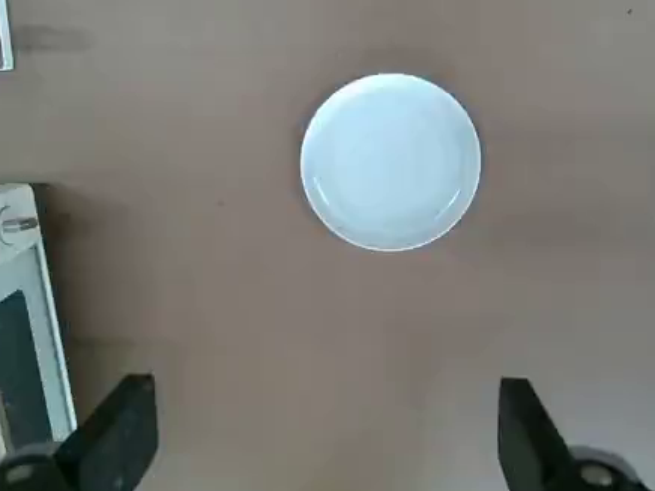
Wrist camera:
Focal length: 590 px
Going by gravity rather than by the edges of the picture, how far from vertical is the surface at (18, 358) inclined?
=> 3 deg
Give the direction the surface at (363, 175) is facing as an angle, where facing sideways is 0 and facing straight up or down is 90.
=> 90 deg
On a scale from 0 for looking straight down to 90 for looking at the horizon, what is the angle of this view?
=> 17 deg
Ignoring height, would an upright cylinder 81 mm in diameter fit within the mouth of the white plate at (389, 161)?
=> Yes
